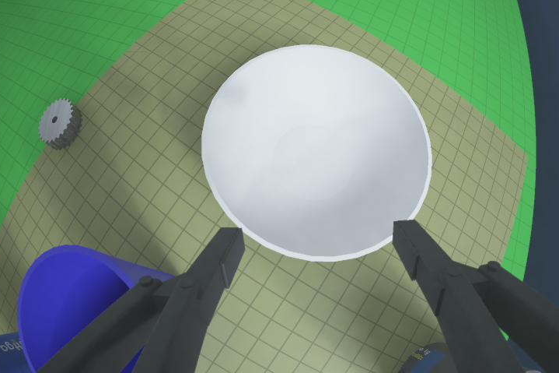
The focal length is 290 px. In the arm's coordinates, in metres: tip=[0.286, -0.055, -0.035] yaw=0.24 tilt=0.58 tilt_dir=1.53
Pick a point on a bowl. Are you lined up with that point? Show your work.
Bowl: at (316, 153)
Spot straight below the gripper: (301, 244)
Error right in the image ≈ 0.017 m
Error up in the image ≈ 0.075 m
Image right, in the arm's axes = (cos(yaw), sin(yaw)) = (cos(0.24), sin(0.24)) = (0.971, 0.238)
Image up, in the arm's axes = (-sin(yaw), cos(yaw)) = (-0.238, 0.971)
Move = error right × image right + error up × image up = 0.017 × (0.971, 0.238) + 0.075 × (-0.238, 0.971) = (-0.001, 0.077) m
Goal = tip + move = (0.286, -0.055) + (-0.001, 0.077) = (0.285, 0.022) m
Distance to move = √((-0.001)² + 0.077²) = 0.077 m
Lined up (within 0.02 m)? 0.077 ≥ 0.02, so no
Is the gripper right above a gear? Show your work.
Gear: at (60, 124)
Spot straight below the gripper: (301, 244)
Error right in the image ≈ -0.220 m
Error up in the image ≈ 0.099 m
Image right, in the arm's axes = (cos(yaw), sin(yaw)) = (cos(0.24), sin(0.24)) = (0.971, 0.238)
Image up, in the arm's axes = (-sin(yaw), cos(yaw)) = (-0.238, 0.971)
Move = error right × image right + error up × image up = -0.220 × (0.971, 0.238) + 0.099 × (-0.238, 0.971) = (-0.237, 0.044) m
Goal = tip + move = (0.286, -0.055) + (-0.237, 0.044) = (0.049, -0.011) m
Distance to move = √((-0.237)² + 0.044²) = 0.241 m
Lined up (within 0.02 m)? 0.241 ≥ 0.02, so no
